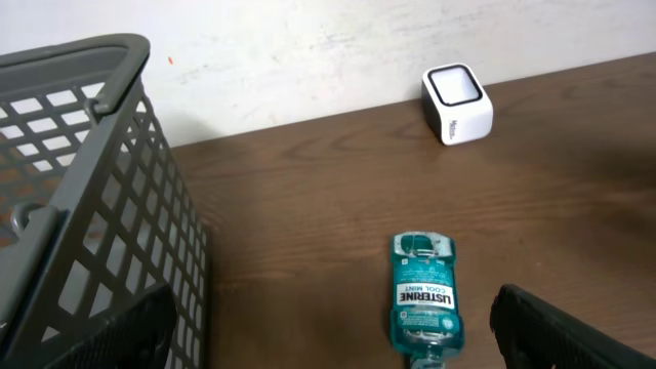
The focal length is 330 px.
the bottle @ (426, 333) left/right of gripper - right
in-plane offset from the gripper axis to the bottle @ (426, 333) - right by 0.09 metres and down by 0.19 metres
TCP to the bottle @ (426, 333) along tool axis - 0.15 metres
